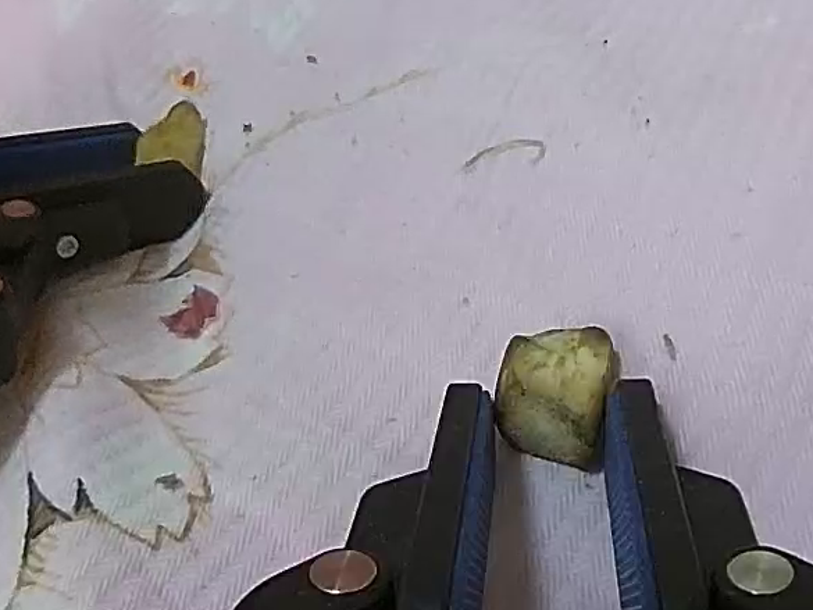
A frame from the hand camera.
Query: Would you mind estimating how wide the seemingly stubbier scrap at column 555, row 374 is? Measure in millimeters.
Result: I'd say 16 millimeters.
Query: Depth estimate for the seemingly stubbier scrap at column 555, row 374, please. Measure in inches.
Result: 4.5 inches or so.
